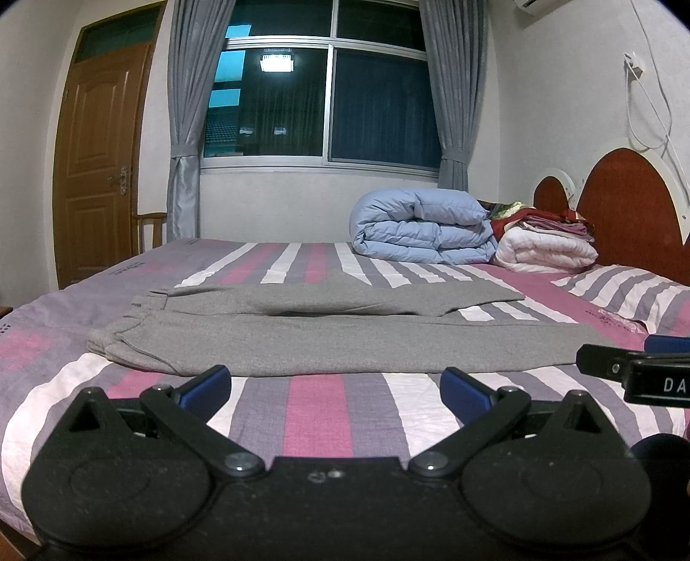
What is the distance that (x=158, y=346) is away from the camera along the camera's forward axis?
0.368 meters

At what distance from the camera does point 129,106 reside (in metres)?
1.535

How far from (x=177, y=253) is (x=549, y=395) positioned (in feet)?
3.818

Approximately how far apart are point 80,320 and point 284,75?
195.1 cm

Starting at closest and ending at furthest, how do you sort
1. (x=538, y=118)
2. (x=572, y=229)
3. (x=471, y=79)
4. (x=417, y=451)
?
1. (x=417, y=451)
2. (x=572, y=229)
3. (x=538, y=118)
4. (x=471, y=79)

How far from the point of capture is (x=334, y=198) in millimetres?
1927

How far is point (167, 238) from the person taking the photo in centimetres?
173.5

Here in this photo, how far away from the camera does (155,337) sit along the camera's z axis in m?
0.394

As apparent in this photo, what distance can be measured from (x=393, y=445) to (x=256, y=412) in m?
0.123

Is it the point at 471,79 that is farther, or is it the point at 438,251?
the point at 471,79

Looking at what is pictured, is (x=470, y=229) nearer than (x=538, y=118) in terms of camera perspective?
Yes

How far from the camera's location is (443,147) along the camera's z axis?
1.846 m

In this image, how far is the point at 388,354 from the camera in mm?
402

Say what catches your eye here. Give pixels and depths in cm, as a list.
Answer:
- striped bed (319, 401): 29.4 cm

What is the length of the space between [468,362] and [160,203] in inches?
78.98

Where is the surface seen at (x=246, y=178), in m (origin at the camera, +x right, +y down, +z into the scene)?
(-0.555, -0.705, 1.834)

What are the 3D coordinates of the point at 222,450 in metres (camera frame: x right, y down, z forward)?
(-0.026, 0.035, 0.062)

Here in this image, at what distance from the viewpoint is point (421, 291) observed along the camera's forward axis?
712 millimetres
